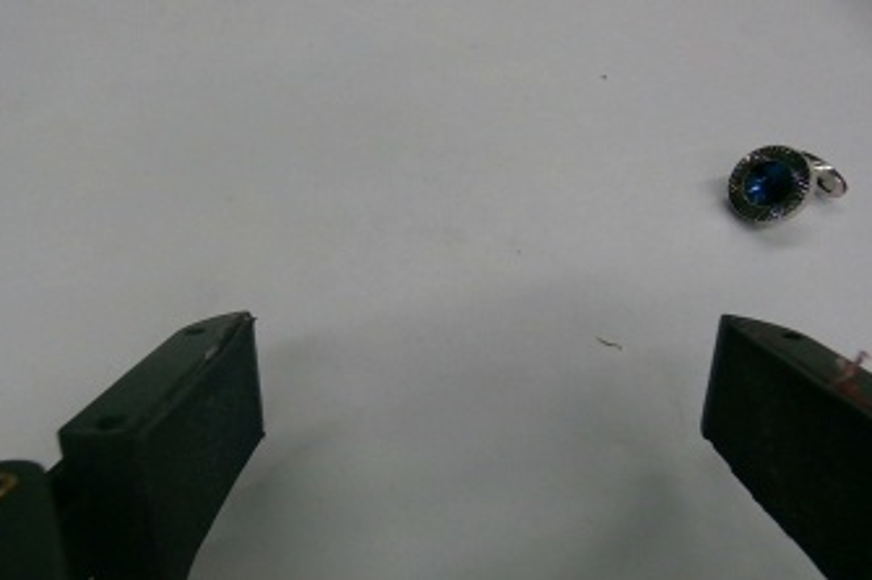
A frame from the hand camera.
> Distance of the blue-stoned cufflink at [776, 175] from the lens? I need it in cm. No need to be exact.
Approx. 14 cm
